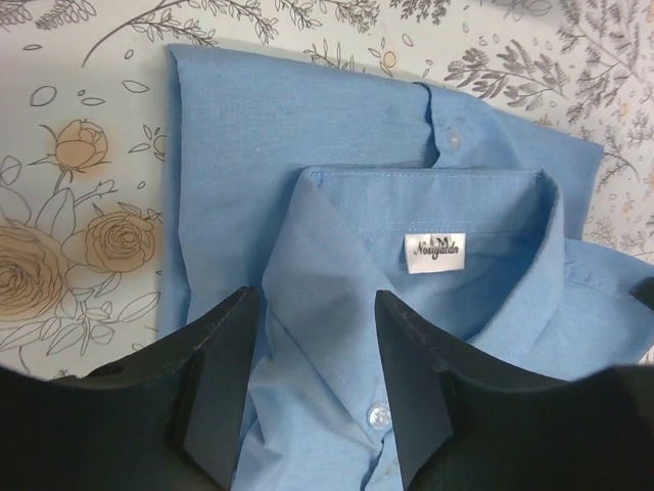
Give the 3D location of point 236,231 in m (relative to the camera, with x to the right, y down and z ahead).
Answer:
(-0.035, -0.007, 0.171)

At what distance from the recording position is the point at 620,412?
3.3 centimetres

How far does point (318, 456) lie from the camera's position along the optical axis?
0.643 ft

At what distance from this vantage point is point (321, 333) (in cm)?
16.3

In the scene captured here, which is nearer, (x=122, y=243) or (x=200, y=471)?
(x=200, y=471)

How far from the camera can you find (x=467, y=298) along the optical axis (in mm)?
214

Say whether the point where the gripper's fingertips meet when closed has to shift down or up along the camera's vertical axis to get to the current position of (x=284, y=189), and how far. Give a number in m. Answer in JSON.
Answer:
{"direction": "up", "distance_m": 0.044}

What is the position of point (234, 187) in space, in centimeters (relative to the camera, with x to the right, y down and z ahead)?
(-3.5, -2.5, 16.4)

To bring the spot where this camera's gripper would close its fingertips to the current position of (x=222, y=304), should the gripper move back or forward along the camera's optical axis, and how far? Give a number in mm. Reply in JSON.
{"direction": "back", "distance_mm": 26}

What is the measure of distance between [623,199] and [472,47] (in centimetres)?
22.5

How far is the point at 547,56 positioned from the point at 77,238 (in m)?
0.28

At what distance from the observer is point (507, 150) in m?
0.22

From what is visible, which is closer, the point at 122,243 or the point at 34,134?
the point at 34,134

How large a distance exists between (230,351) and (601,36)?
318 mm

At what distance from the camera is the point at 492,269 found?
220 millimetres

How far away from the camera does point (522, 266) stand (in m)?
0.22

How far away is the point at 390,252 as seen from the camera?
193 millimetres

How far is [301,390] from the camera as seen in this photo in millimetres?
174

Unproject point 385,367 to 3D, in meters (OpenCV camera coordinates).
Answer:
(0.020, 0.036, 0.122)

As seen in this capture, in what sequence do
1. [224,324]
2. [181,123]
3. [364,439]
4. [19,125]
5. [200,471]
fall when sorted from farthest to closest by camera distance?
[364,439]
[181,123]
[19,125]
[224,324]
[200,471]

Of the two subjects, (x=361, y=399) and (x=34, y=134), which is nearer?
(x=34, y=134)

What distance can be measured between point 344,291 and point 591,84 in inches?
9.86

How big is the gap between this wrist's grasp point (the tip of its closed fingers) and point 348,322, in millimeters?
23

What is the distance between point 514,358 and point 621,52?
0.792ft

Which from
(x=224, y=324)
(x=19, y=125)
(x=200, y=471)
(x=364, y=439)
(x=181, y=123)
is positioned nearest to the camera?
(x=200, y=471)

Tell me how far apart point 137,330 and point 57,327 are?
0.03m

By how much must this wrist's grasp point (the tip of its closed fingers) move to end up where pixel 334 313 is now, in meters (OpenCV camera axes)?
(0.008, 0.008, 0.013)
